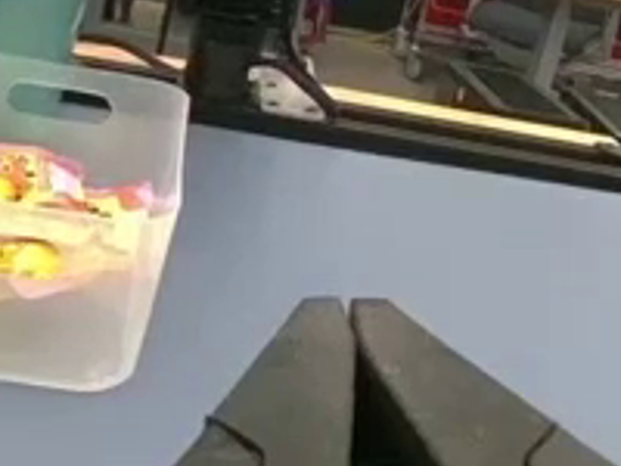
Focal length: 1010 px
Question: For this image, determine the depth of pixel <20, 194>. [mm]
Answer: 495mm

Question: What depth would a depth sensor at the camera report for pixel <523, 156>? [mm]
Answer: 782mm

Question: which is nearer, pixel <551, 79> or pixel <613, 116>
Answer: Pixel <613, 116>

